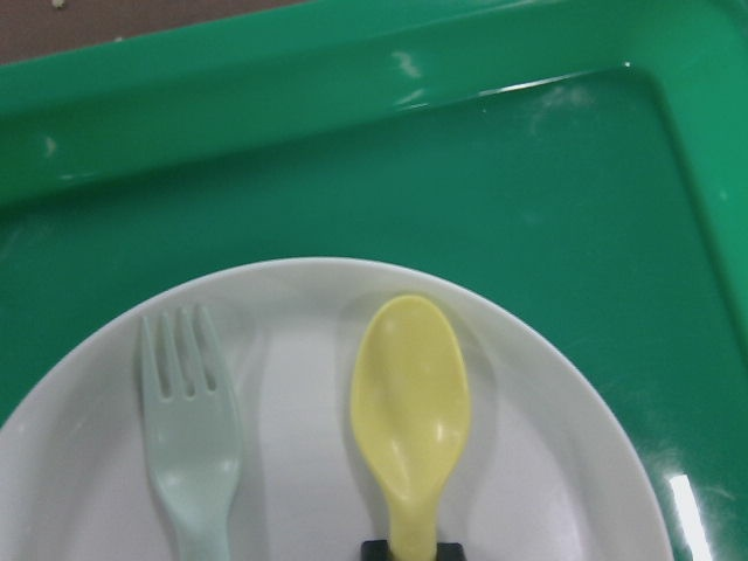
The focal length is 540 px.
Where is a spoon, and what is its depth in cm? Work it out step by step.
Position in the image: (409, 388)
Edges: (353, 428), (468, 428)
Size in the image = 468 - 353 = 115 px
Real size ≈ 3.1 cm
Distance = focal length * real size / size in the image = 540 * 3.1 / 115 = 14.6 cm
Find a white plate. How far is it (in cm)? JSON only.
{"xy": [549, 484], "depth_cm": 15.7}
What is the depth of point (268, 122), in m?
0.158
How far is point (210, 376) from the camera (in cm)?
15.0
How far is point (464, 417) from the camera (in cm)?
14.7
